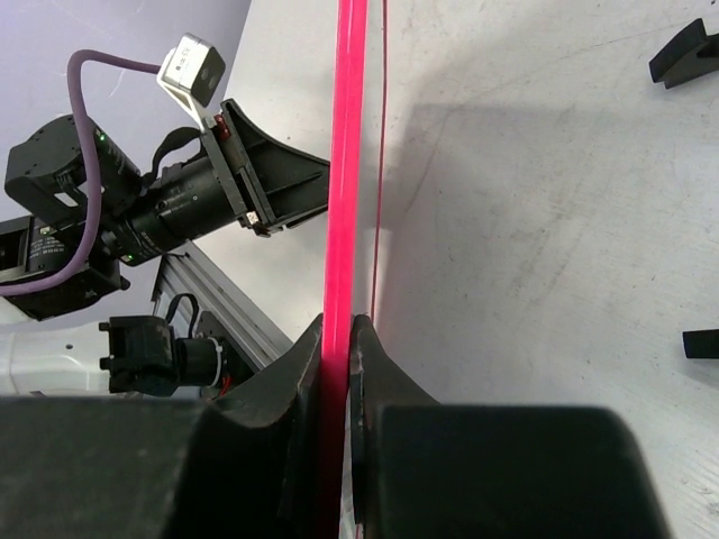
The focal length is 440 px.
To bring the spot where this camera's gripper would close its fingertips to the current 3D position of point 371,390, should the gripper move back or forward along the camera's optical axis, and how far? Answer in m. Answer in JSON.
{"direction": "back", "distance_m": 0.063}

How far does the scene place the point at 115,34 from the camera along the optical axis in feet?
2.119

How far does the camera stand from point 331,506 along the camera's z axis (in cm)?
9.5

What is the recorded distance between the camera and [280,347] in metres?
0.500

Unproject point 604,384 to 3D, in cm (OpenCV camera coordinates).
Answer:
(13.9, 6.2, 24.7)

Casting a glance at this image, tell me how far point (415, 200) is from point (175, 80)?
0.208 metres

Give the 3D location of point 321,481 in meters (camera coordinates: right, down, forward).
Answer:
(-0.008, 0.044, 0.095)

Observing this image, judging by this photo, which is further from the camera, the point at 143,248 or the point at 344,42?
the point at 143,248

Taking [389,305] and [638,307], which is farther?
[389,305]

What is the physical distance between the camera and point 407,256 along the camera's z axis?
1.226 ft

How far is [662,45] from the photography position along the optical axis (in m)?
0.250

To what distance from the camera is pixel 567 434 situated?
33 millimetres

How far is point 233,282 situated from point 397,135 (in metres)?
0.325

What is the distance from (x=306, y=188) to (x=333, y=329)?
0.258m

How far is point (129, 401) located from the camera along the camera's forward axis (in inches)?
1.40

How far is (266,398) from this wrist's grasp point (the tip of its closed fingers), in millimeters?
69

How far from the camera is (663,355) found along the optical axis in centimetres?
22.9

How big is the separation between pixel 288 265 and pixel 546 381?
320 mm

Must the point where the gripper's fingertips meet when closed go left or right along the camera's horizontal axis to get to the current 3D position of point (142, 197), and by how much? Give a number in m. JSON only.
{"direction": "left", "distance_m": 0.161}

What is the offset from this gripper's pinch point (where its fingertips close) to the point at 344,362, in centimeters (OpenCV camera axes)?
(0.3, 0.3, -4.9)

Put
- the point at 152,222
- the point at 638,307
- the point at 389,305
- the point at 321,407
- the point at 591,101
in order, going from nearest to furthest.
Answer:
the point at 321,407, the point at 638,307, the point at 591,101, the point at 152,222, the point at 389,305

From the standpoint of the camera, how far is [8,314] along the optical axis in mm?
347

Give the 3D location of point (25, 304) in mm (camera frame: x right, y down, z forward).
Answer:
(-265, 23, 345)

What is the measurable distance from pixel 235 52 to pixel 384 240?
556 mm

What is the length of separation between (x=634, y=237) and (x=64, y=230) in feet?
1.241

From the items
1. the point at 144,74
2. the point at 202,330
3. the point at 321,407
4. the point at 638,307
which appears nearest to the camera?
the point at 321,407

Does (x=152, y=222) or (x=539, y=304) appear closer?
(x=539, y=304)
